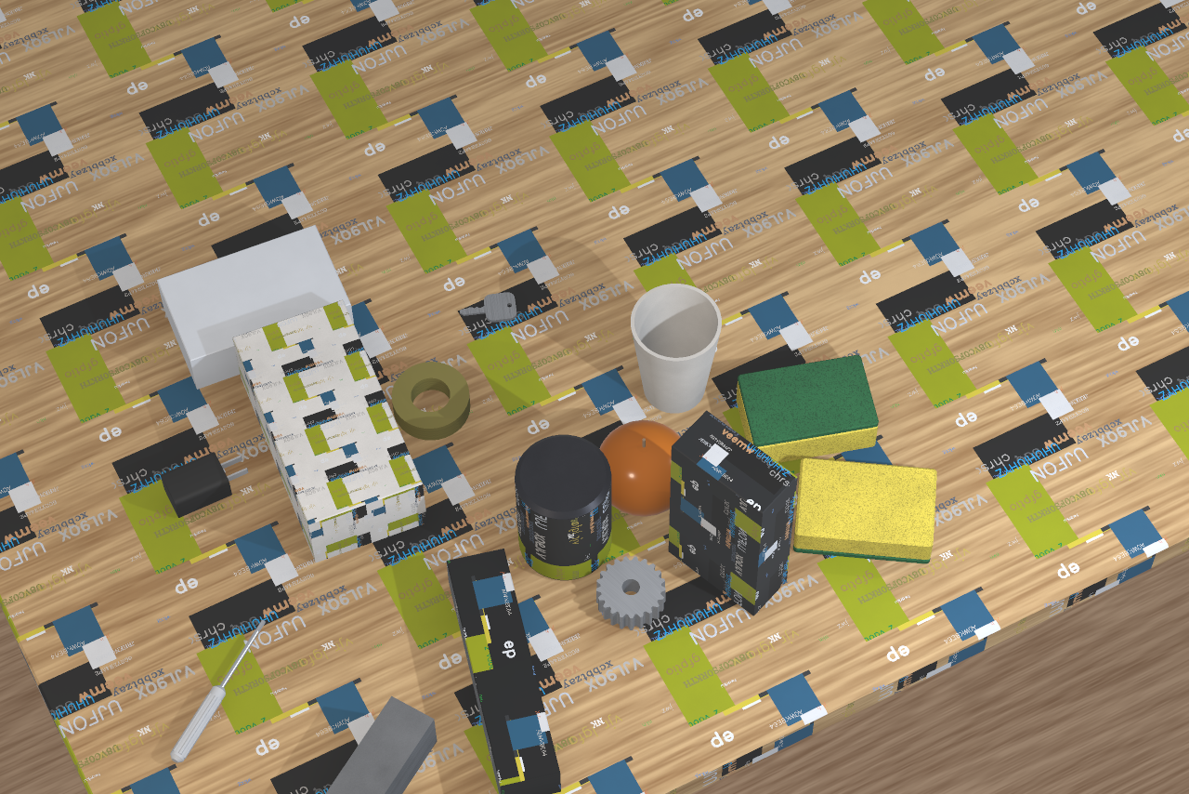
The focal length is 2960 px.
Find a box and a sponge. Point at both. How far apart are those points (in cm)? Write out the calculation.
Box: pixel (330, 430), depth ≈ 233.5 cm
Sponge: pixel (808, 409), depth ≈ 237.2 cm
Offset across the image ≈ 38.0 cm
Depth offset = 237.2 − 233.5 = 3.7 cm
Straight-line distance = √(offset across the image² + depth offset²) = √(38.0² + 3.7²) = 38.2 cm
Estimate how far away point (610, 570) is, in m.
2.320
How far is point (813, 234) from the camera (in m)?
2.504
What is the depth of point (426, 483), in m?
2.385
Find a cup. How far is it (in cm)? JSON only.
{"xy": [675, 344], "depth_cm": 241.9}
